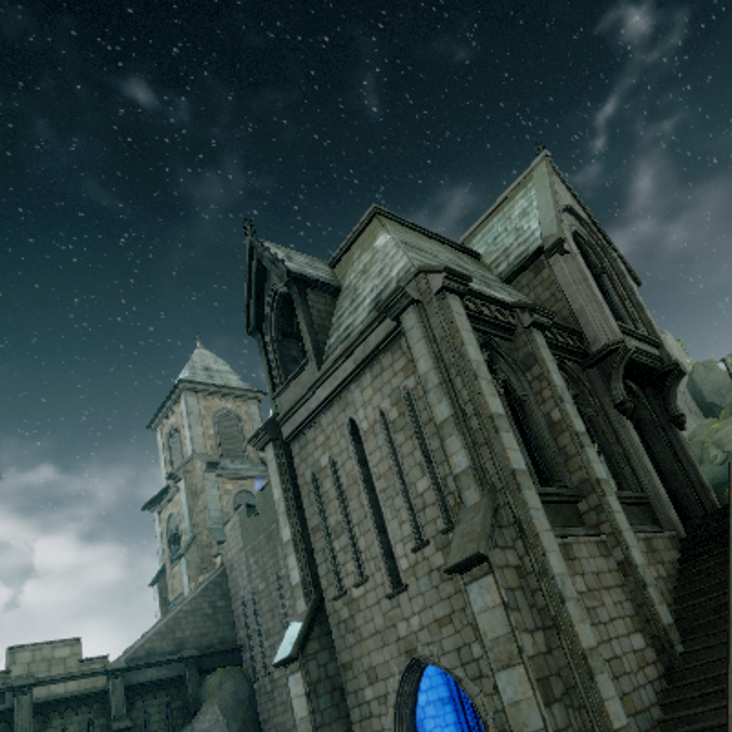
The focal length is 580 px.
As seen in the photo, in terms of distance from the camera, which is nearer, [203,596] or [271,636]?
[271,636]

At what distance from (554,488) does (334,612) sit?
6552 mm

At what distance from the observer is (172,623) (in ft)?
79.5

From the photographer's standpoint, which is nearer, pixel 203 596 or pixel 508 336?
pixel 508 336

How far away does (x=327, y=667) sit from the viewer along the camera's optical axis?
13.9 m

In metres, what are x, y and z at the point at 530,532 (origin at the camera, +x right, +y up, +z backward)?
(3.03, -3.06, -10.16)

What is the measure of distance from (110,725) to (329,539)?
12.7 m

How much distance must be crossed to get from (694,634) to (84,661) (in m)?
20.9

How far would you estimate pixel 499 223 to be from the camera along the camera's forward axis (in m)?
23.4

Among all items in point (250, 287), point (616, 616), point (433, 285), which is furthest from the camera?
point (250, 287)

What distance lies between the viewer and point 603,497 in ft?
41.3

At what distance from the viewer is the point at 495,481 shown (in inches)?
427

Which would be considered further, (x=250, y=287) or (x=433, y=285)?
(x=250, y=287)

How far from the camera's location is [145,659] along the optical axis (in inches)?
887

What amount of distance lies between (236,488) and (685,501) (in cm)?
2480

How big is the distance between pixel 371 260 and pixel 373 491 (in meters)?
7.10

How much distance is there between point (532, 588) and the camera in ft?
31.9

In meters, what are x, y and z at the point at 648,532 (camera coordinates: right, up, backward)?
(7.09, -4.14, -13.48)

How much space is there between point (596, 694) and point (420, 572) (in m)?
4.64

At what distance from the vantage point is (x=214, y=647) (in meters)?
24.5

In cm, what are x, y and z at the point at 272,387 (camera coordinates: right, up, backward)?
(-276, -77, -1844)

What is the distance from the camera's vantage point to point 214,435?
36.7m

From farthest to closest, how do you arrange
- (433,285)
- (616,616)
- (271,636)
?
(271,636) > (433,285) > (616,616)
